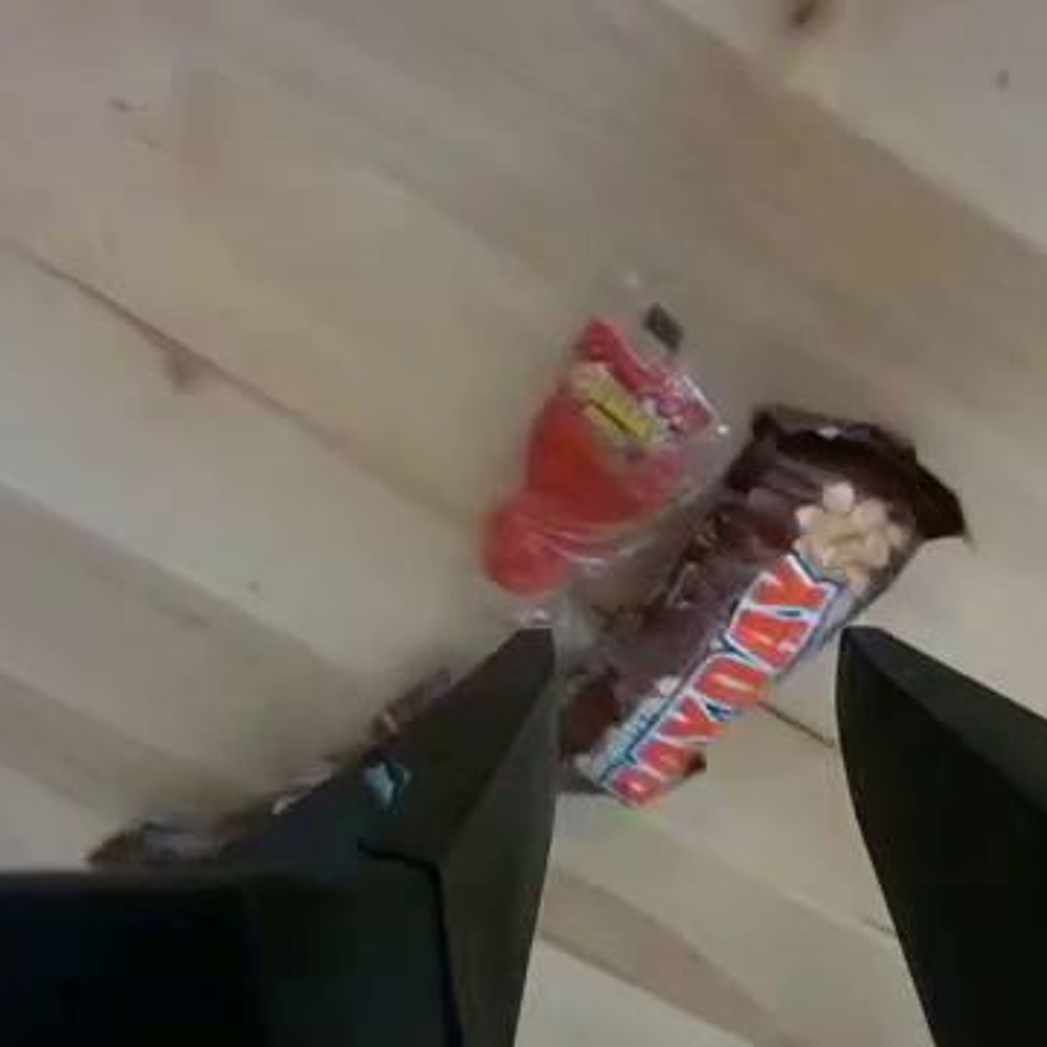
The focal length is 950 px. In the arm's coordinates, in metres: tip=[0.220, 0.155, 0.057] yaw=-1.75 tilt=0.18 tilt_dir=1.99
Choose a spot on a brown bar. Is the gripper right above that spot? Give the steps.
Brown bar: pixel (731, 647)
Going straight down, the gripper lands at: (740, 521)
Gap right in the image ≈ -0.001 m
Gap up in the image ≈ -0.019 m
Image right, in the arm's axes = (cos(yaw), sin(yaw)) = (cos(-1.75), sin(-1.75)) = (-0.178, -0.984)
Image up, in the arm's axes = (-sin(yaw), cos(yaw)) = (0.984, -0.178)
Move = gap right * image right + gap up * image up = -0.001 * (-0.178, -0.984) + (-0.019) * (0.984, -0.178) = (-0.019, 0.004) m
Goal = tip + move = (0.220, 0.155) + (-0.019, 0.004) = (0.201, 0.159) m
Distance to move = sqrt((-0.019)^2 + 0.004^2) = 0.019 m
Lined up (within 0.02 m)? 0.019 < 0.02, so yes
